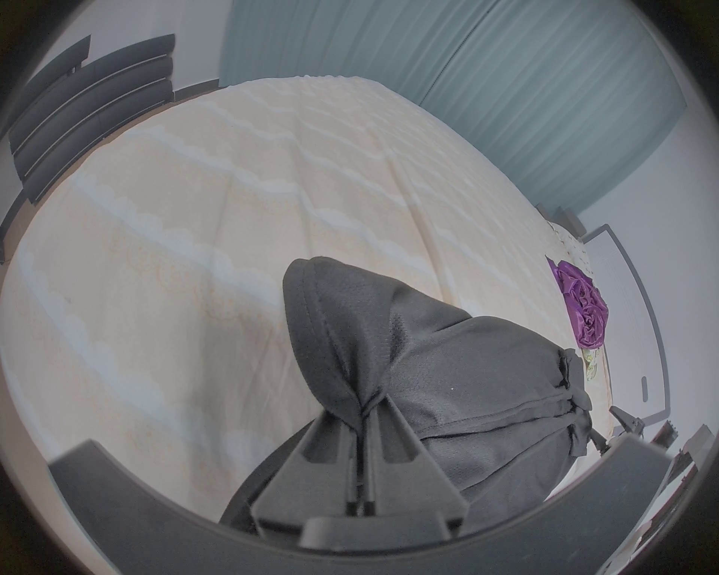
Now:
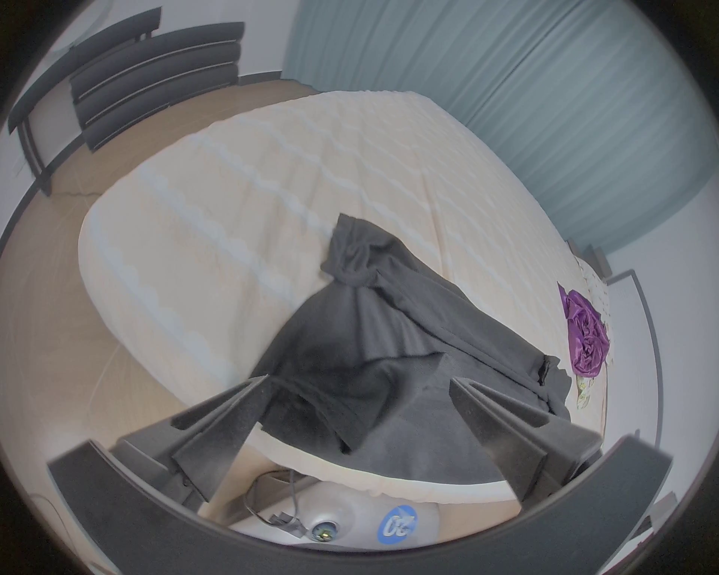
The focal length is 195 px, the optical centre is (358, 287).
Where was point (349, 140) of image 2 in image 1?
[279, 127]
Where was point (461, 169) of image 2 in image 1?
[428, 148]
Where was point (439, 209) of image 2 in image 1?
[418, 201]
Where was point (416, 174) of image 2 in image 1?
[379, 158]
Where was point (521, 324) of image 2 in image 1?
[533, 325]
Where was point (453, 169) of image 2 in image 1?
[420, 148]
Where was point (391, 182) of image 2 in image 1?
[345, 174]
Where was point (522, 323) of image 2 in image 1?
[533, 324]
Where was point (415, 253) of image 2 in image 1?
[402, 280]
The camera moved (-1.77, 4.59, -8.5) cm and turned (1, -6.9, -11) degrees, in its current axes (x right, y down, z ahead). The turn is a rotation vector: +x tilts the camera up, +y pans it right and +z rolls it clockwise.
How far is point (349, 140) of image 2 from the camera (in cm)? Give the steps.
Same point in image 1: (279, 127)
Lens distortion: too large to triangulate
Depth ≈ 27.1 cm
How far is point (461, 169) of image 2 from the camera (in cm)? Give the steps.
Same point in image 1: (428, 148)
Lens distortion: too large to triangulate
Depth ≈ 41.9 cm
